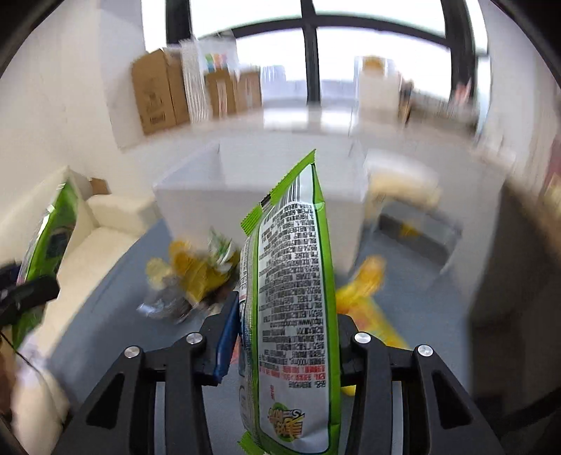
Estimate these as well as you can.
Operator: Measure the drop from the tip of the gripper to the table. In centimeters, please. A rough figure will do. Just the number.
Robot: 11
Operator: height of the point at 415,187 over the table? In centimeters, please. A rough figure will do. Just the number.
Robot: 8
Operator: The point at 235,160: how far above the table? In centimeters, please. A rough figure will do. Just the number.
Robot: 7
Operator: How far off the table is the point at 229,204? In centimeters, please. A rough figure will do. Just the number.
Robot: 9
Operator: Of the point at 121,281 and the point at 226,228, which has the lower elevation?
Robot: point at 121,281
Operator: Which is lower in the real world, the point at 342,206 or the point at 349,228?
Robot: point at 349,228
